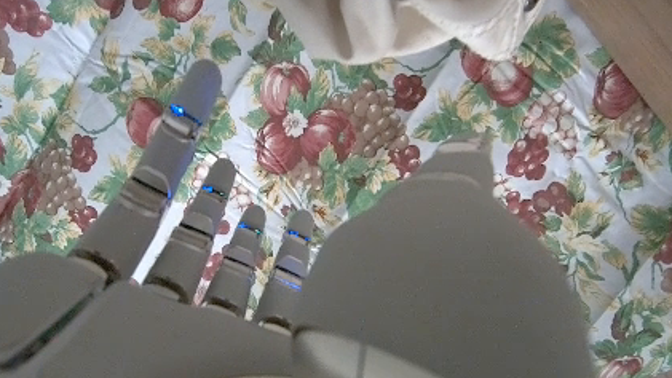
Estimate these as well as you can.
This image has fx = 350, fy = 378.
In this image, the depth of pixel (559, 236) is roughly 0.541 metres.
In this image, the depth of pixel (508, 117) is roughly 0.491 metres.
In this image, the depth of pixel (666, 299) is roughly 0.540 metres.
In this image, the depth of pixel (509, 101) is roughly 0.489 metres.
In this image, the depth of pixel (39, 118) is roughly 0.409 metres.
